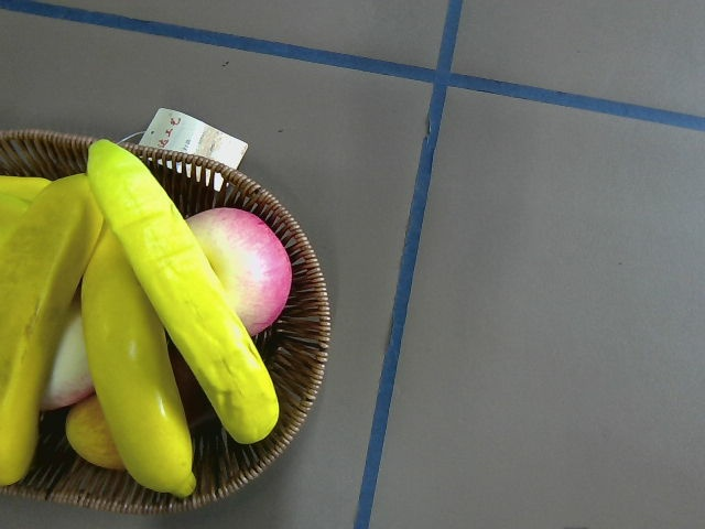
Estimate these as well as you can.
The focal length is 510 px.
Q1. How far away does the spot at pixel (74, 271) sit from the point where this was shot in m? Return JSON.
A1. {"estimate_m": 0.288}

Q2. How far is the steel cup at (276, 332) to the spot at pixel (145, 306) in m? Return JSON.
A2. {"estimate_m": null}

Q3. Answer this for the image: the spot at pixel (142, 499) closer to the camera than the spot at pixel (451, 268)? Return JSON.
A3. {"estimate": true}

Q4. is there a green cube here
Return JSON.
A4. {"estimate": false}

